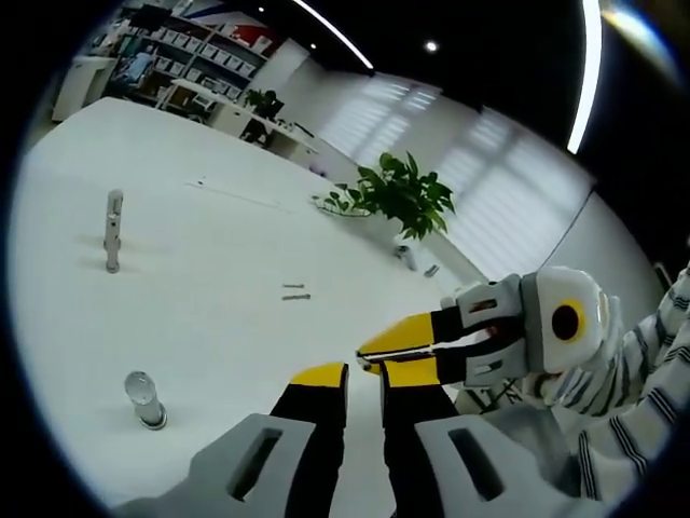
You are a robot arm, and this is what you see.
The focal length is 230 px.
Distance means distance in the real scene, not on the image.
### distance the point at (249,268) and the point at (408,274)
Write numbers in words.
Sixty-three centimetres.

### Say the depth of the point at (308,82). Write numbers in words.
Three hundred ninety-four centimetres.

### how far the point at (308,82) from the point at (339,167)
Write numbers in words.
Two hundred eighty-nine centimetres.

